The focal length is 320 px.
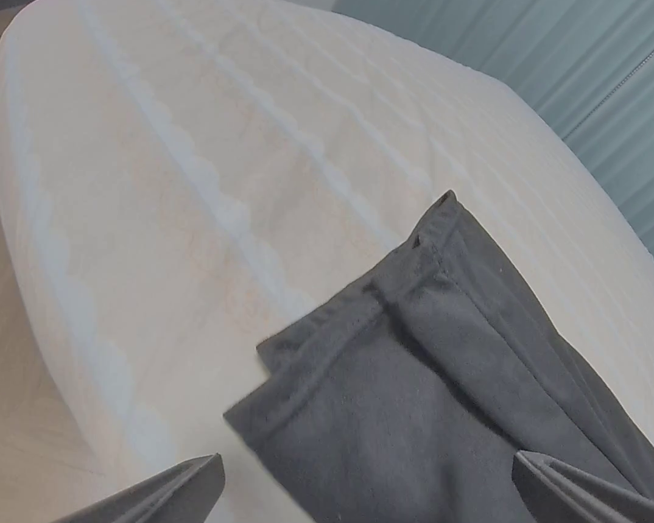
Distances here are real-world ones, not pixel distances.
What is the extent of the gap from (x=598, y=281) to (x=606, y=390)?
202 millimetres

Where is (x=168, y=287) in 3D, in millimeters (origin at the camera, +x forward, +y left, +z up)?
(119, 62, -9)

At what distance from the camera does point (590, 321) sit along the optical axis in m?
0.248

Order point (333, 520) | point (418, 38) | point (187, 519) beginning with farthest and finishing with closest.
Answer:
point (418, 38), point (333, 520), point (187, 519)

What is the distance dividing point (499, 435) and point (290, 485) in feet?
0.364

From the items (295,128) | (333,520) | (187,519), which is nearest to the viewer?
(187,519)

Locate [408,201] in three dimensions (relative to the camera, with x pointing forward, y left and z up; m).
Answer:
(0.214, -0.055, 0.042)

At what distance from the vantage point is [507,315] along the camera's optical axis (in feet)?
0.581

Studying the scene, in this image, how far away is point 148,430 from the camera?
90 mm

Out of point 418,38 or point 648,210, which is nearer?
point 648,210

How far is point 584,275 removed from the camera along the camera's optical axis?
1.004ft

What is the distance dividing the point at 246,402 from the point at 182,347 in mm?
31

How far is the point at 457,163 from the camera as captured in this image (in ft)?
0.962

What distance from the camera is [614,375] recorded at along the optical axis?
0.704 feet

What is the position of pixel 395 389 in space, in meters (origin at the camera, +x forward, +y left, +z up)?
(0.124, -0.028, -0.054)

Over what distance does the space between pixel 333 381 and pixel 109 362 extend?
0.273 ft

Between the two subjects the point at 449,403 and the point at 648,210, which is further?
the point at 648,210

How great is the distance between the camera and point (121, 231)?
0.408 feet

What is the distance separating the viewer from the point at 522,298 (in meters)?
0.196

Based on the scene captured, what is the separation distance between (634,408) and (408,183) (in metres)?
0.316

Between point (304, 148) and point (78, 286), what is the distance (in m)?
0.147

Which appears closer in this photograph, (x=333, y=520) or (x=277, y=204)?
(x=333, y=520)

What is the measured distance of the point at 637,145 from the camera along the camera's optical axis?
97.6cm
